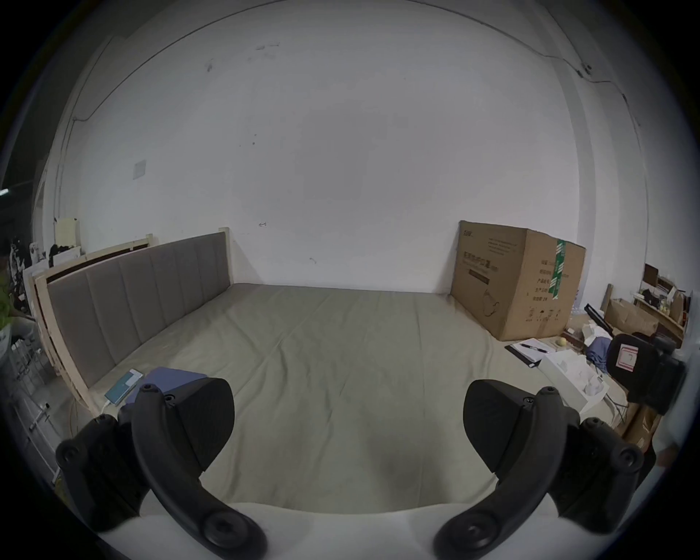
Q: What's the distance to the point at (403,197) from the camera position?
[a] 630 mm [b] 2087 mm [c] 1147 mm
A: c
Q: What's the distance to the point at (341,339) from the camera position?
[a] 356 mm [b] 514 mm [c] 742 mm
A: c
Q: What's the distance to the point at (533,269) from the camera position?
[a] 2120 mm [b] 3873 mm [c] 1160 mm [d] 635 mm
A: d
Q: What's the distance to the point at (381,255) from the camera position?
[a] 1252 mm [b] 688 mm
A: a
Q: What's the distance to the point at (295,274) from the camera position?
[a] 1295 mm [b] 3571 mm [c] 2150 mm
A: a
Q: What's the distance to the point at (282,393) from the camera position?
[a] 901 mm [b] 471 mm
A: b
